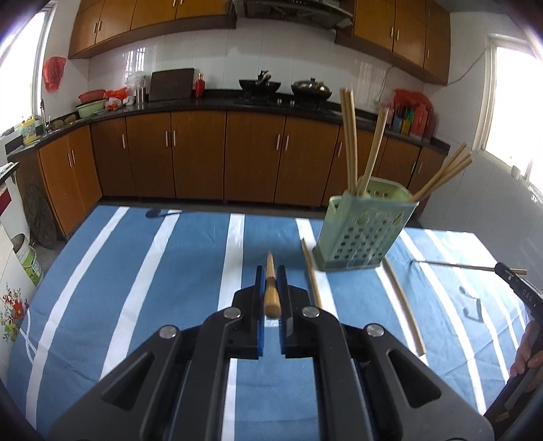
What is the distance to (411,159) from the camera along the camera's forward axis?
4.661 feet

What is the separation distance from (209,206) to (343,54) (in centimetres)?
184.7

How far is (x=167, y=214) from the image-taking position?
0.392 m

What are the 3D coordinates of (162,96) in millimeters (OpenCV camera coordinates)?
(-964, -1107, 1427)

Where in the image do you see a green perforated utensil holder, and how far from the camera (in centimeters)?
(365, 234), 28.7 centimeters

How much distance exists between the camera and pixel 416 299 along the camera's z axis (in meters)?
0.285

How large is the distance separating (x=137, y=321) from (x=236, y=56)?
1.954m

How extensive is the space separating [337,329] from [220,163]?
1.443 metres

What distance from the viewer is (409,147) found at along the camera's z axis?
1360 mm

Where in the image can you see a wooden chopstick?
(270, 288)

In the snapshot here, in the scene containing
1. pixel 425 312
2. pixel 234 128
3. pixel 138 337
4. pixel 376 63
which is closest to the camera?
pixel 138 337

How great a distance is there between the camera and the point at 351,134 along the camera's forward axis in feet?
0.609

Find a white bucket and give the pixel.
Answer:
(29, 261)

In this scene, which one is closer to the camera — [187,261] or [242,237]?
[187,261]

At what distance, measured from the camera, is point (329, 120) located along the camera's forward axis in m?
1.250

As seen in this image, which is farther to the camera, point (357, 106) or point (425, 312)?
point (357, 106)

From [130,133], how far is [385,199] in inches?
63.10

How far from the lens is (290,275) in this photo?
1.028 ft

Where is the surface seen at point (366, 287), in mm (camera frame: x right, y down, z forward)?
(158, 109, 307)

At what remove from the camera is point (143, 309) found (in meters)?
0.222
